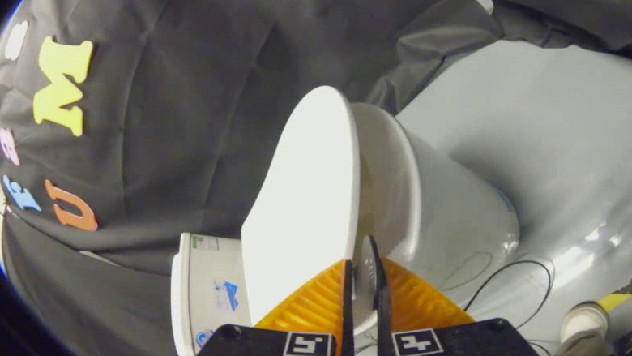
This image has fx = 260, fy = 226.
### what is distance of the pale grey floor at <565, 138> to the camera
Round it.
28 centimeters

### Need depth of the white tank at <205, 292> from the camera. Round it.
47 centimeters

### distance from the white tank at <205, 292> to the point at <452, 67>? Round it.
88 centimeters

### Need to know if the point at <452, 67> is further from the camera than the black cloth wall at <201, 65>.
no

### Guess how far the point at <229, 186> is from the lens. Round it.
110 centimeters

